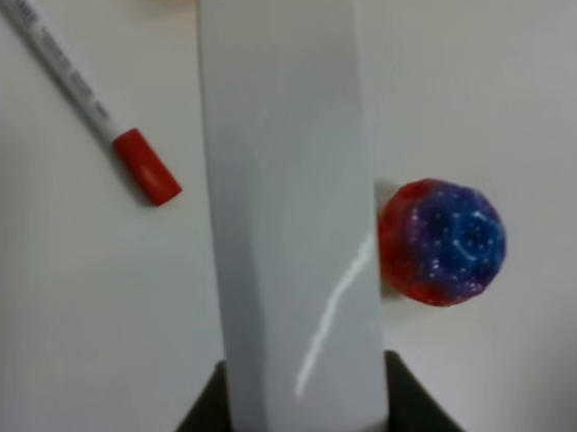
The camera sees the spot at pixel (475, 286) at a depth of 31 cm.
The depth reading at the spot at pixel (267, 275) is 8 cm.
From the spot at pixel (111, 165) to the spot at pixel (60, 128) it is 3 cm.
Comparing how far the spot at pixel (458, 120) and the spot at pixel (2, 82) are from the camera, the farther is the spot at pixel (458, 120).
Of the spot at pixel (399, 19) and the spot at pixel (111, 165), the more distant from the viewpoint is the spot at pixel (399, 19).
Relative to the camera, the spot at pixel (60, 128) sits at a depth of 29 cm.
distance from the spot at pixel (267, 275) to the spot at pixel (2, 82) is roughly 25 cm
